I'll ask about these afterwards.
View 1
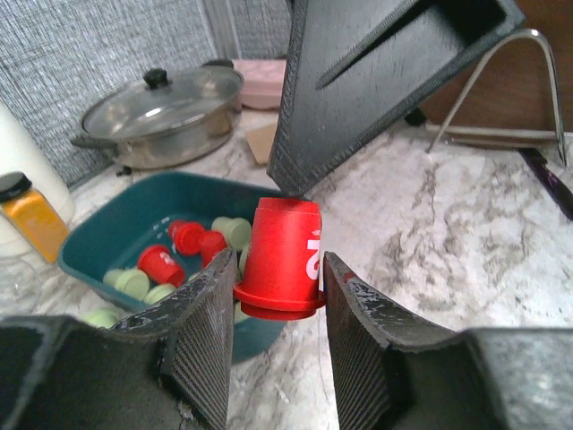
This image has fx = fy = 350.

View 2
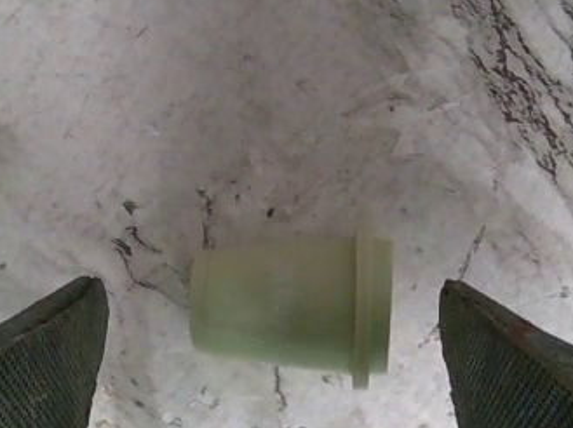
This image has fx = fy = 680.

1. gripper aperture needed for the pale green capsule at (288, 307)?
0.027 m
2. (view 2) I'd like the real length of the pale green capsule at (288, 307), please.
0.043 m
